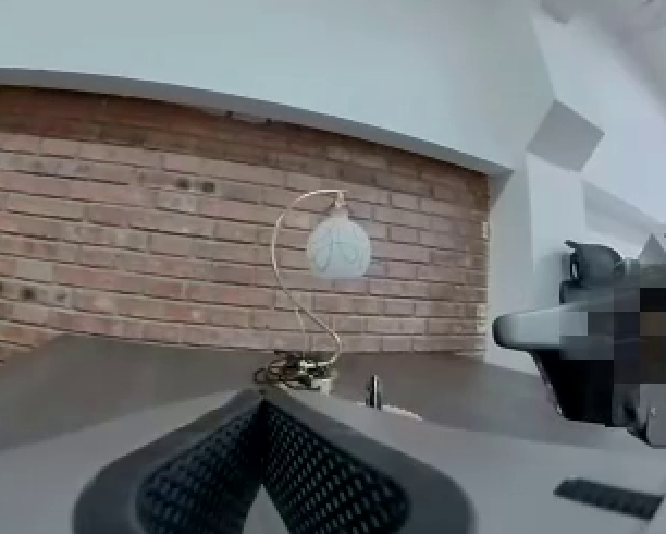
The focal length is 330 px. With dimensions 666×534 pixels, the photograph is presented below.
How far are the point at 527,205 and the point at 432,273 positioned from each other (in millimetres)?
435

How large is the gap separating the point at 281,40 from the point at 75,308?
0.964 m

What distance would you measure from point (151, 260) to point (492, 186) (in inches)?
50.63

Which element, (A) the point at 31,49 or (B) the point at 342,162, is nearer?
(A) the point at 31,49

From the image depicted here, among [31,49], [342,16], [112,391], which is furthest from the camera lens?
[342,16]

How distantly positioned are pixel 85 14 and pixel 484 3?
5.433 feet

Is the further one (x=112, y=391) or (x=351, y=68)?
(x=351, y=68)

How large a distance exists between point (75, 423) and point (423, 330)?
3.429ft

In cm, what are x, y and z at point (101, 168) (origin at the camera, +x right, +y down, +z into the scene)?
(-62.7, -26.0, 72.4)

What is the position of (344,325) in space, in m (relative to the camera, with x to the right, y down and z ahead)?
(0.039, 0.182, 1.030)

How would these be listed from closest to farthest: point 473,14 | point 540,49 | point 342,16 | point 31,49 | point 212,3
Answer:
point 31,49 < point 212,3 < point 342,16 < point 540,49 < point 473,14

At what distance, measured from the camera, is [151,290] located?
2.578 feet

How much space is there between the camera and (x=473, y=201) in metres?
1.286

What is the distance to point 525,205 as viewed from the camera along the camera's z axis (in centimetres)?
116.1

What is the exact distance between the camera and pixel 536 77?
106.7cm

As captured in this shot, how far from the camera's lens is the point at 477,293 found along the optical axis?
4.192 ft

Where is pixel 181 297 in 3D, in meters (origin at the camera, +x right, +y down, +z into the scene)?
(-0.401, 0.091, 0.822)

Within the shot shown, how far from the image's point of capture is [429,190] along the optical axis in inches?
46.87

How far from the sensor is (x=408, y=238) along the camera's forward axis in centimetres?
114.1

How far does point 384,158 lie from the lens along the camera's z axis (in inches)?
43.68

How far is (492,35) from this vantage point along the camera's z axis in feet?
3.997

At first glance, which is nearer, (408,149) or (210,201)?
(210,201)

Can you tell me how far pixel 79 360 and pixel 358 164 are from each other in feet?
3.150
